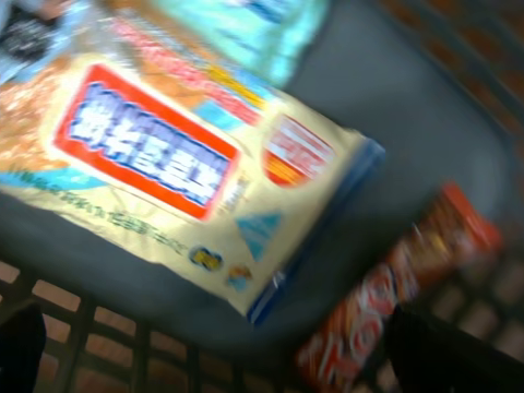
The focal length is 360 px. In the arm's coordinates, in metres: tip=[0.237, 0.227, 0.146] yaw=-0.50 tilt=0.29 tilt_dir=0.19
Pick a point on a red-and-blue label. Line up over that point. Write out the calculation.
Red-and-blue label: at (144, 174)
Going straight down, the gripper lands at: (172, 213)
Offset right in the image: about -0.013 m
Offset up in the image: about 0.021 m
Image right, in the arm's axes = (cos(yaw), sin(yaw)) = (cos(-0.50), sin(-0.50)) = (0.878, -0.479)
Image up, in the arm's axes = (-sin(yaw), cos(yaw)) = (0.479, 0.878)
Move = offset right * image right + offset up * image up = -0.013 * (0.878, -0.479) + 0.021 * (0.479, 0.878) = (-0.001, 0.025) m
New position = tip + move = (0.237, 0.227) + (-0.001, 0.025) = (0.236, 0.252) m
Distance to move = sqrt((-0.001)^2 + 0.025^2) = 0.025 m
Already lined up (within 0.02 m)? 0.025 >= 0.02, so no
